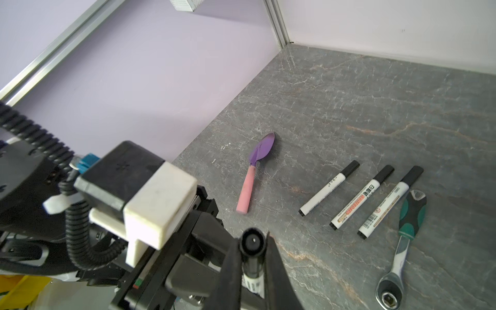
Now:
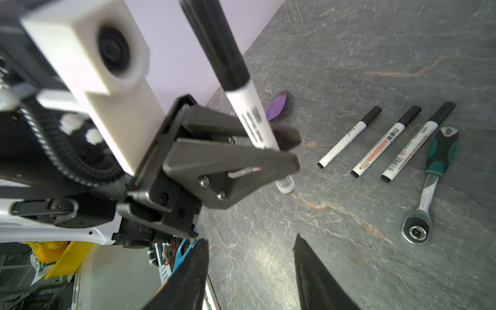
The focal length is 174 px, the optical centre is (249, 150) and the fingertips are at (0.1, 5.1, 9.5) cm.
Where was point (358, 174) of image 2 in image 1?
[336, 227]
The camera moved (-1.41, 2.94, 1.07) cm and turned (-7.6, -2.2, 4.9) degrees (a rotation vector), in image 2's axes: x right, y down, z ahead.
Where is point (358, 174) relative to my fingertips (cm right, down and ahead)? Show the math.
Match in image 1: (336, 227)
Lens distortion: small, but non-square pixels can throw off triangulation
Depth ≈ 27.5 cm
Right of the camera ≈ 17.3 cm
Down from the camera ≈ 3.5 cm
From the fingertips = (right, down, depth) - fingertips = (17.3, 3.5, 27.5) - (0.1, 5.1, 9.5) = (17.2, -1.6, 18.0) cm
If I closed now, would that point be between the fingertips? no
